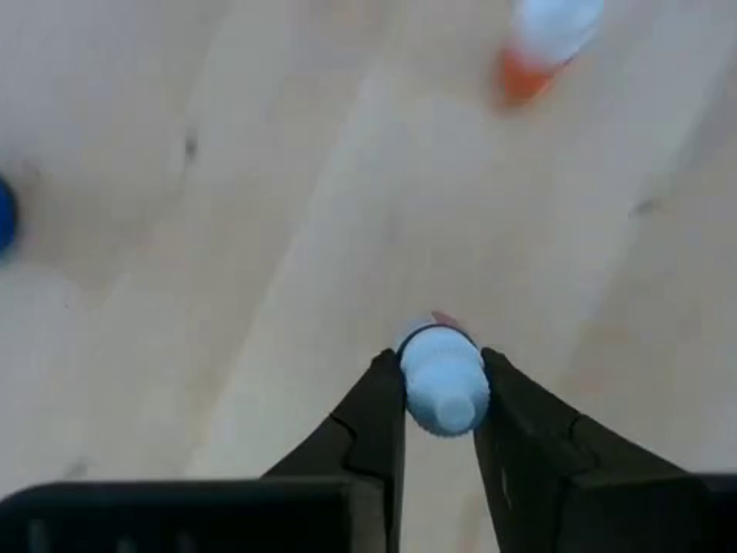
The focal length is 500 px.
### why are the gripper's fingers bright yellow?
they aren't yellow, they're black.

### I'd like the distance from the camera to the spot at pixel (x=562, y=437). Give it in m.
0.066

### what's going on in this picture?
a black gripper is holding a small object with a pale blue, ridged top above a light wooden surface, with a blurry white and orange item and part of something blue nearby.

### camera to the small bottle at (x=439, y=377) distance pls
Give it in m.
0.085

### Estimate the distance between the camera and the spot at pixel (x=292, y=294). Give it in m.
0.155

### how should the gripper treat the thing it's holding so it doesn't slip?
keep a steady, gentle squeeze on its sides and move it slowly.

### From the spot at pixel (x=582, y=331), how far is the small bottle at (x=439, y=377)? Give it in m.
0.084

